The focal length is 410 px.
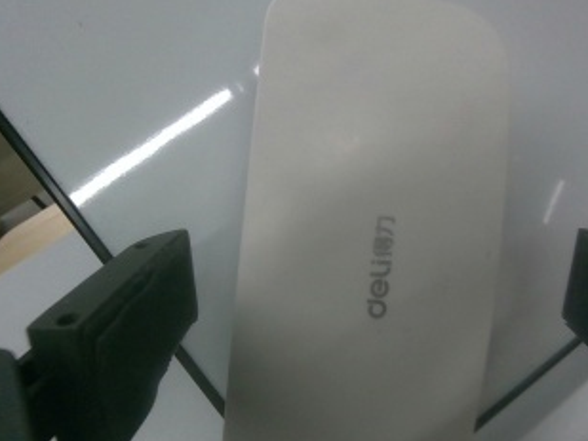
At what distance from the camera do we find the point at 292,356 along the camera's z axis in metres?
0.089

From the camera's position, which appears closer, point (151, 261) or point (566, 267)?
point (151, 261)

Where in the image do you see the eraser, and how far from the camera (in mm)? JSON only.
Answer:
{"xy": [381, 240], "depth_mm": 89}

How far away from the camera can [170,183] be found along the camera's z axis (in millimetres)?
114

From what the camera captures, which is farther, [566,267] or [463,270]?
[566,267]

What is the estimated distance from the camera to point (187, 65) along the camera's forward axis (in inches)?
4.47

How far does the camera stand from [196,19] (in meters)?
0.113

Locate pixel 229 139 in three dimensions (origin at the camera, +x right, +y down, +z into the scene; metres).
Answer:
(-0.017, -0.022, 0.113)

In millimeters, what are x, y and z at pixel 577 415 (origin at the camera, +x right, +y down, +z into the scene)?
(101, 70, 137)

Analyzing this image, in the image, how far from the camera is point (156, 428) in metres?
0.202

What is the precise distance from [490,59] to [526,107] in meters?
0.036

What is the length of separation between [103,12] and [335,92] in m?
0.066

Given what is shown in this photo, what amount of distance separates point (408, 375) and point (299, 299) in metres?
0.029

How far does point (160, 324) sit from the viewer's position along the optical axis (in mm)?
79

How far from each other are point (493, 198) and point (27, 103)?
117mm

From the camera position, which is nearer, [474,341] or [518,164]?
[474,341]

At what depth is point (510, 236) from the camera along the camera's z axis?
123mm

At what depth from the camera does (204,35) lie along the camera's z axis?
11.3 cm
